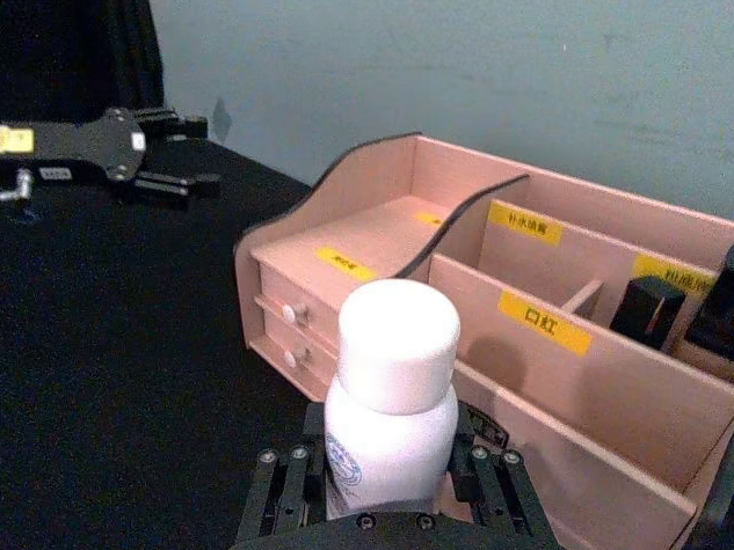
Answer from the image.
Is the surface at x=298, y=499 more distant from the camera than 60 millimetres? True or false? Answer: True.
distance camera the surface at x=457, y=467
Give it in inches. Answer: 5.5 inches.
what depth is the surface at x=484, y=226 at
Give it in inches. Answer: 12.1 inches.
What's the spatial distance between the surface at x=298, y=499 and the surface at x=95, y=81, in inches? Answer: 37.2 inches.
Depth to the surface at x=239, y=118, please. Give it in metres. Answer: 0.748 metres.
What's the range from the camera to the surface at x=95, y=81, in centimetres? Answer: 82.3 centimetres.
